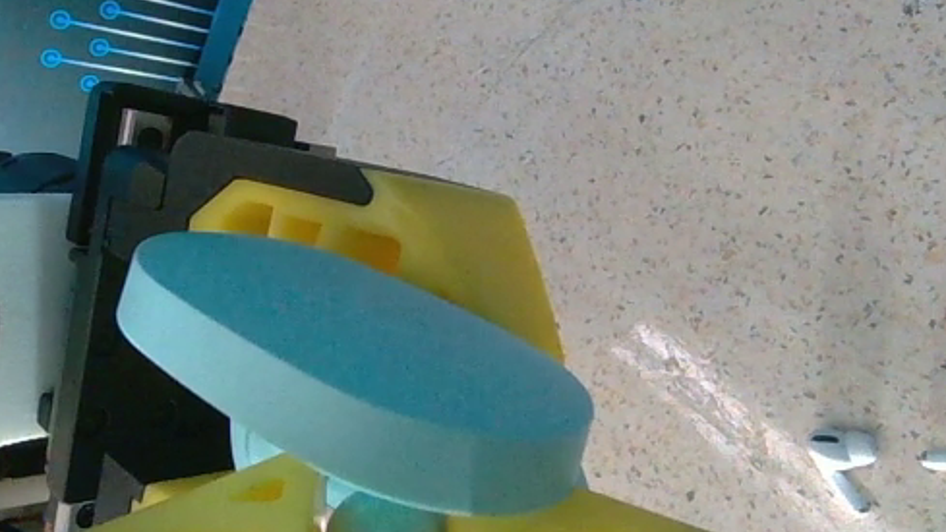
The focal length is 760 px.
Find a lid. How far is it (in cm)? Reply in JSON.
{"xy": [353, 374], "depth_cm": 7.2}
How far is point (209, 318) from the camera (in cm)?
7.7
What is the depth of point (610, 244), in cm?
37.6
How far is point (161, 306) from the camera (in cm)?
8.2
